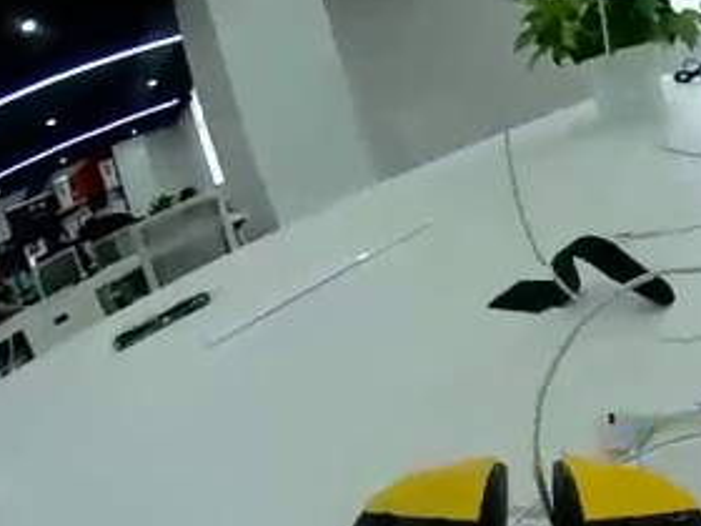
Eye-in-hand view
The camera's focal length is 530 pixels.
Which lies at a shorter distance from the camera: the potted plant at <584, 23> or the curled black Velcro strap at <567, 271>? curled black Velcro strap
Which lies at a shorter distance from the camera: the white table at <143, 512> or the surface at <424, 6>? white table at <143, 512>
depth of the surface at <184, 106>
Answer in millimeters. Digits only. 5398
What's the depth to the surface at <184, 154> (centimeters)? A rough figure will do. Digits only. 542
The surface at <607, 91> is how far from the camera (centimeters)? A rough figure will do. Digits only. 86
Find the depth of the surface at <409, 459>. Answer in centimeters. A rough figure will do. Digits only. 19
